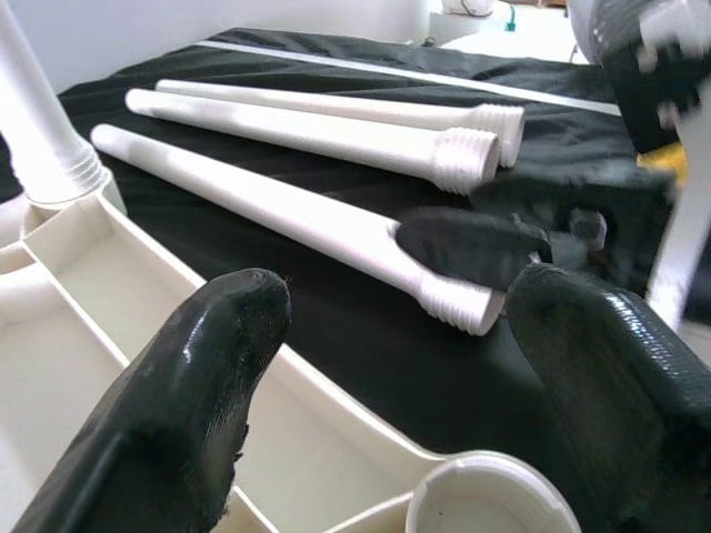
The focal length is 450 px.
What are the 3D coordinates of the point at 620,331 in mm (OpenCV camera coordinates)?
(39, 10, 66)

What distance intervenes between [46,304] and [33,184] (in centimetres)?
8.3

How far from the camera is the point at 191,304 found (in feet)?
0.239

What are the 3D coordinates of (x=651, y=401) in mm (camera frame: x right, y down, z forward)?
(39, 18, 59)

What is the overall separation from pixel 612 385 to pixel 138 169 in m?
0.441

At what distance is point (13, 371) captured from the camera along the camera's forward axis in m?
0.235

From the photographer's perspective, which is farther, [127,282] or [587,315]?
[127,282]

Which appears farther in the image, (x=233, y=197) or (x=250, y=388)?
(x=233, y=197)

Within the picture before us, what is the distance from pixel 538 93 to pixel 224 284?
0.546 metres

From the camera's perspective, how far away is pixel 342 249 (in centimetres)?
26.7

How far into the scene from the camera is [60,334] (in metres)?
0.252

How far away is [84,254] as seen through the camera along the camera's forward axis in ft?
0.963

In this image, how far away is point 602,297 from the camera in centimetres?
7.2

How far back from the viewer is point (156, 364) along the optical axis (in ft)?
0.200

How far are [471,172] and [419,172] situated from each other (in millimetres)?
43

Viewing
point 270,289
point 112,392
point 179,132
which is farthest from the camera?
point 179,132

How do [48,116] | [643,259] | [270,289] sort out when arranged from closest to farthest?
[270,289] < [643,259] < [48,116]

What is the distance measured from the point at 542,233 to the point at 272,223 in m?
0.179

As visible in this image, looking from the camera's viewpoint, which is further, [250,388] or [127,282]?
[127,282]

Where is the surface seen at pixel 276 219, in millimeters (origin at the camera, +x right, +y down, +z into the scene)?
(-54, -30, 296)

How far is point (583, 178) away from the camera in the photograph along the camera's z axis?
17.9 centimetres

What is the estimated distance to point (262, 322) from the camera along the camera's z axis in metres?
0.084

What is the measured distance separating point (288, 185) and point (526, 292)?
23.5cm
